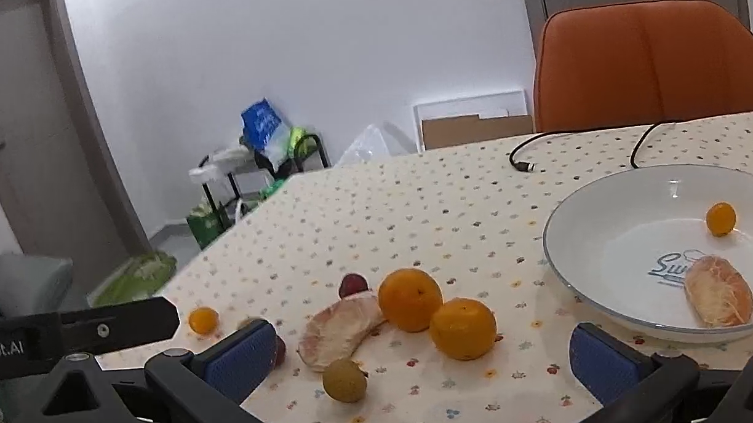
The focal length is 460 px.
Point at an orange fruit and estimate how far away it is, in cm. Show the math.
Position in the image: (409, 296)
Edge pixels: (393, 324), (424, 272)
Size in pixels = √((424 − 393)² + (324 − 272)²) = 61 px
True size ≈ 4.1 cm
Depth = focal length × true size ÷ size in pixels = 460 × 4.1 ÷ 61 = 30.9 cm
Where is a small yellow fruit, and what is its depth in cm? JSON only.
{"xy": [344, 382], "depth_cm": 25.6}
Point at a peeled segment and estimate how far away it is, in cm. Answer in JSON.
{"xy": [717, 290], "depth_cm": 23.1}
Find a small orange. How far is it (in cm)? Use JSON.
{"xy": [720, 217], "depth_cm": 29.4}
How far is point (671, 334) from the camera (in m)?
0.209
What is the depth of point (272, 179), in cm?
203.2
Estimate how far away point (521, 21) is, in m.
1.623
